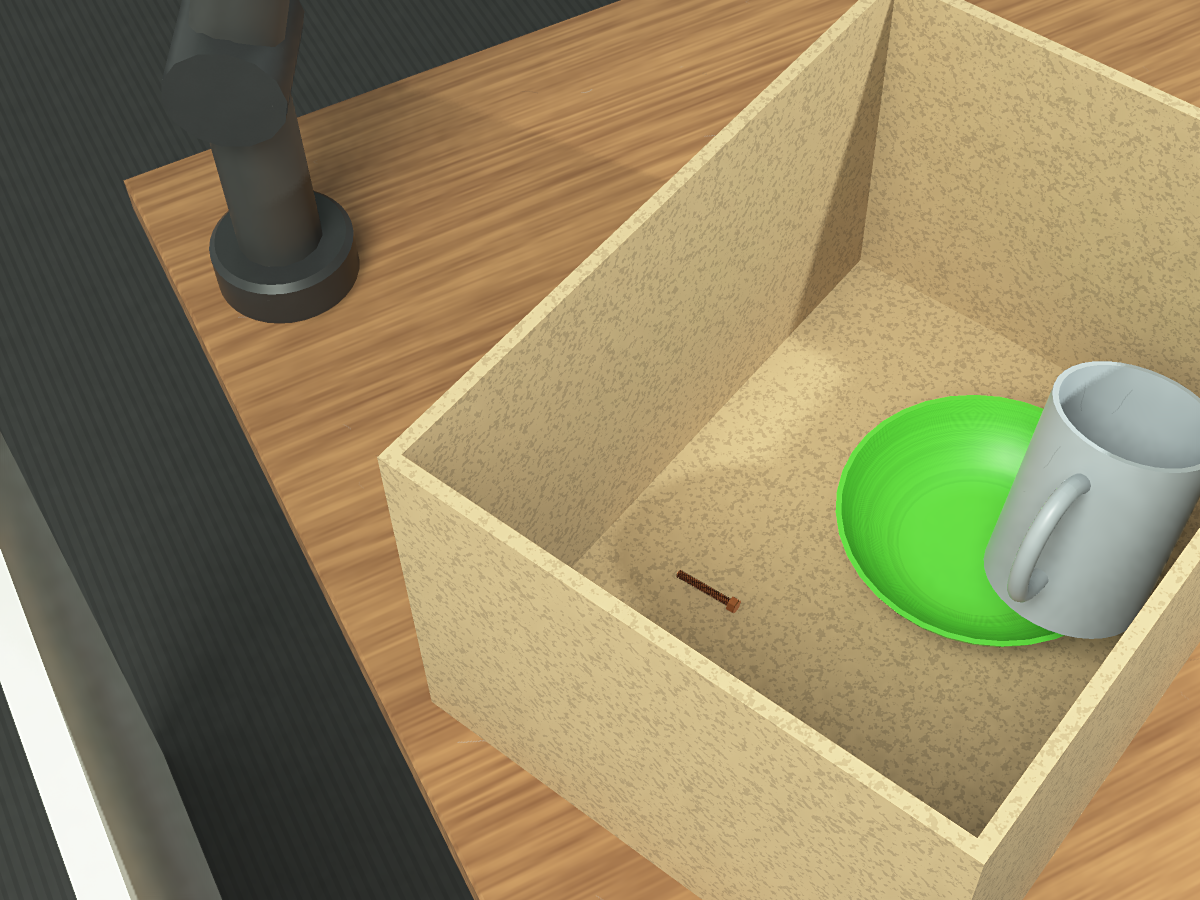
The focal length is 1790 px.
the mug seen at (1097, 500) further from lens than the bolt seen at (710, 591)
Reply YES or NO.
NO
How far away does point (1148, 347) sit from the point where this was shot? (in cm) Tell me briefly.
99.7 cm.
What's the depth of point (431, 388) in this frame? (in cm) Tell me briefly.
Somewhere near 106.5 cm.
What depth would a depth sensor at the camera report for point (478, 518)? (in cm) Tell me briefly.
Approximately 74.3 cm.
